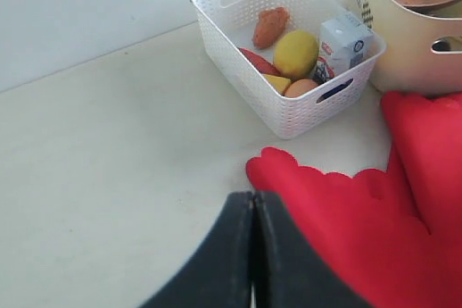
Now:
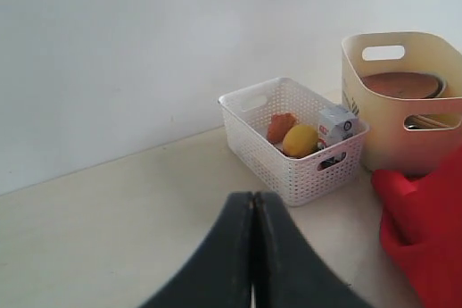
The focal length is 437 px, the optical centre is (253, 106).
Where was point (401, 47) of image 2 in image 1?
out of view
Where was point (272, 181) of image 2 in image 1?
[260, 108]
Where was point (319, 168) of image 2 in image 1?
[319, 100]
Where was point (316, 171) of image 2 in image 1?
[314, 104]
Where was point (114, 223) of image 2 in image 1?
[69, 161]
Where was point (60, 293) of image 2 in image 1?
[9, 256]
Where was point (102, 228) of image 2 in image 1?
[54, 168]
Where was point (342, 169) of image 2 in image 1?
[346, 94]
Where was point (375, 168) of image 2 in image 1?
[387, 89]
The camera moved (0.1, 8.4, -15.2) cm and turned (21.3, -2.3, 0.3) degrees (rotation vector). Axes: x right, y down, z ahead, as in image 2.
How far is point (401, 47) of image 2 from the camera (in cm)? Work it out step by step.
In image 1: out of view, so can't triangulate
Depth ≈ 82.1 cm
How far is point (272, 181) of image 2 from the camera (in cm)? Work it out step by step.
In image 1: (260, 108)
Lens distortion: small
Without the rotation = (260, 108) rotated by (-21.3, 2.3, -0.3) degrees = (279, 279)
Shift in y = 279 - 181 = 98 px
Pixels from centre = 279 - 106 = 173 px
Depth = (focal length * move down - pixels from centre * move ahead) / shift = (437 * 8.4 - 173 * (-15.2)) / 98 = (3670.8 - (-2629.6)) / 98 = 6300.4 / 98 = 64.3 cm
